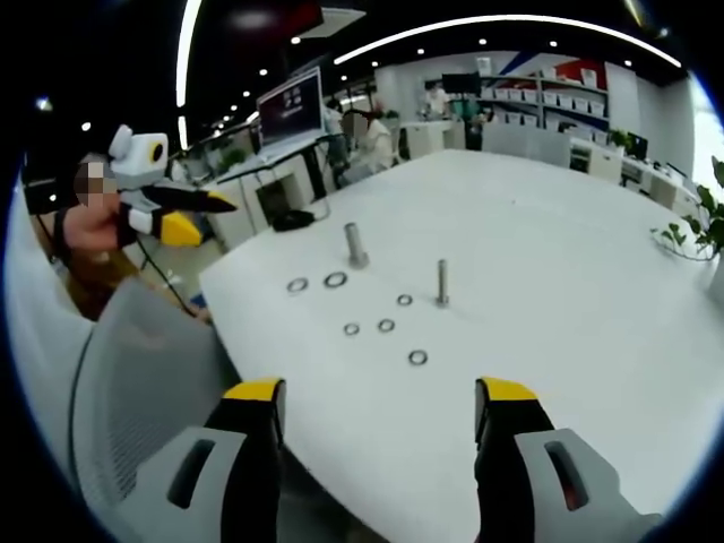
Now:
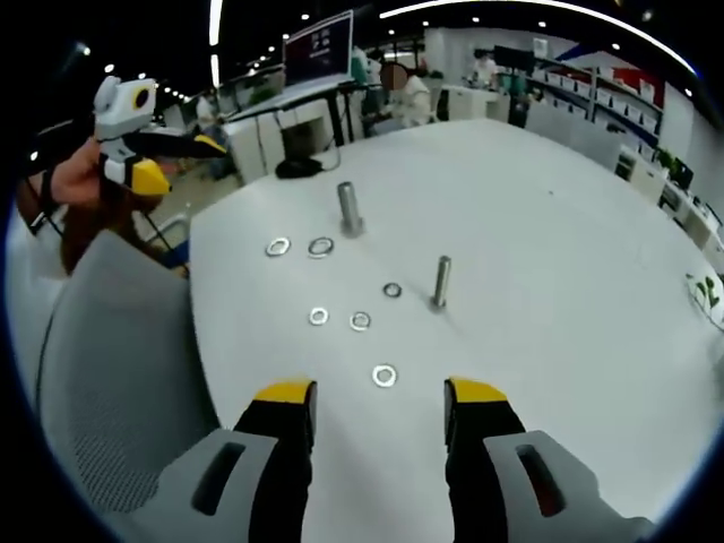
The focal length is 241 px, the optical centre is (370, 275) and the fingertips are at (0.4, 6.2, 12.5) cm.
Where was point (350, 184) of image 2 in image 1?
[354, 225]
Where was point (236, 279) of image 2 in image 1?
[265, 316]
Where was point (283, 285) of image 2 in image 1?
[311, 313]
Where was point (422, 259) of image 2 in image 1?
[423, 270]
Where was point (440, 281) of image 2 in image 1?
[442, 283]
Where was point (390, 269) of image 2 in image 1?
[399, 285]
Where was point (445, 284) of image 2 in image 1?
[446, 285]
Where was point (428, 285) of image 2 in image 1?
[432, 289]
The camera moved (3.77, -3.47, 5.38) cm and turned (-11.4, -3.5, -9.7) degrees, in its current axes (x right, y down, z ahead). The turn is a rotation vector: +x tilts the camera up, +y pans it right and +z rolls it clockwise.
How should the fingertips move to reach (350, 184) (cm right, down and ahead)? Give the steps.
Match in image 1: (354, 225)
Lens distortion: small
With the camera's turn undone = (354, 225) rotated by (11.4, 3.5, 9.7) degrees = (382, 172)
Disparity in x = 382 − 350 = 32 px
Pixels from centre = 382 − 370 = 12 px
Depth = (focal length × move right − pixels from centre × move ahead) ÷ disparity = (241 × 3.77 − 12 × 5.38) ÷ 32 = (908.57 − 64.56) ÷ 32 = 844.01 ÷ 32 = 26.4 cm
Right of the camera ≈ -2.4 cm
Down from the camera ≈ -10.5 cm
From the fingertips = (right, down, depth) − fingertips = (-2.4, -10.5, 26.4) − (0.4, 6.2, 12.5) = (-2.8, -16.7, 13.9) cm
Would the fingertips close on that exact spot? no
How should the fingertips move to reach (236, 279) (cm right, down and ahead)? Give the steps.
Match in image 1: (265, 316)
Lens distortion: too large to triangulate
Depth ≈ 27.1 cm
Right of the camera ≈ -17.0 cm
Down from the camera ≈ 0.5 cm
From the fingertips = (right, down, depth) − fingertips = (-17.0, 0.5, 27.1) − (0.4, 6.2, 12.5) = (-17.4, -5.7, 14.6) cm
Would the fingertips close on that exact spot? no
